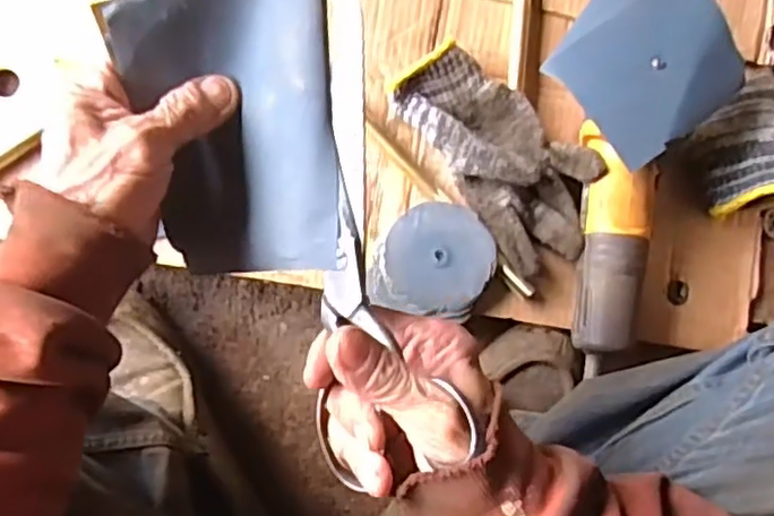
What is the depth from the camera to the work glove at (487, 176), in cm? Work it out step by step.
Edge pixels: (431, 52), (578, 258)
Real size across the line of sight ≈ 22.8 cm
Size in the image = sqrt((578 - 431)^2 + (258 - 52)^2) = 253 px
Focal length ≈ 720 px
Depth = focal length * real size / size in the image = 720 * 22.8 / 253 = 64.9 cm
